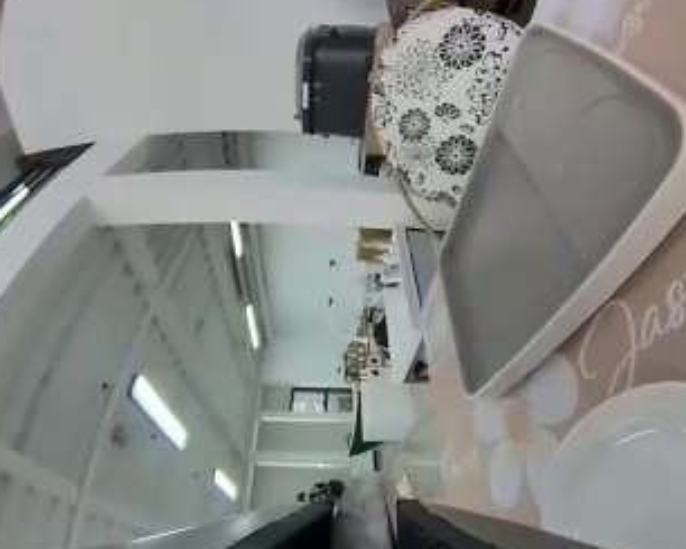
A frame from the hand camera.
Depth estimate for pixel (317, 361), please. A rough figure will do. ~4.8 m.
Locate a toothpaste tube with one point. Can't see any toothpaste tube.
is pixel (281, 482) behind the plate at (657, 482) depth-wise Yes.
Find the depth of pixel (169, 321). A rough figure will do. ~3.2 m.
